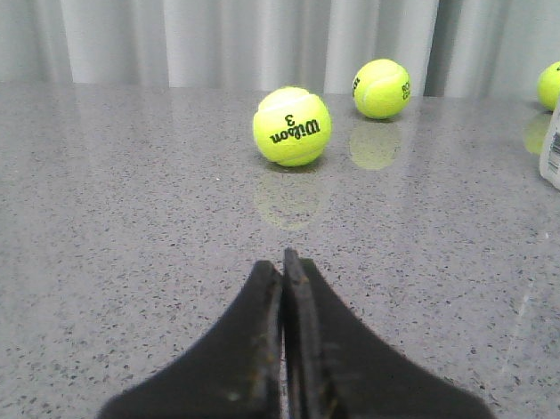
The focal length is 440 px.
Q1. delta depth the spot at 9,162 vs the spot at 475,273?
A1. Approx. 13.0 cm.

Q2. what depth is the spot at 161,258 at
A2. Approx. 25.8 cm.

Q3. Camera distance of the spot at 306,151?
A3. Approx. 35.2 cm.

Q4. From the camera, how far is the spot at 424,269?
A4. Approx. 25.3 cm.

Q5. What depth does the camera see the spot at 179,196 at?
A5. Approx. 32.9 cm.

Q6. Give me the depth of the spot at 516,186.
A6. Approx. 35.5 cm.

Q7. How far off is the spot at 306,151 from the spot at 424,269?
A7. Approx. 14.1 cm.

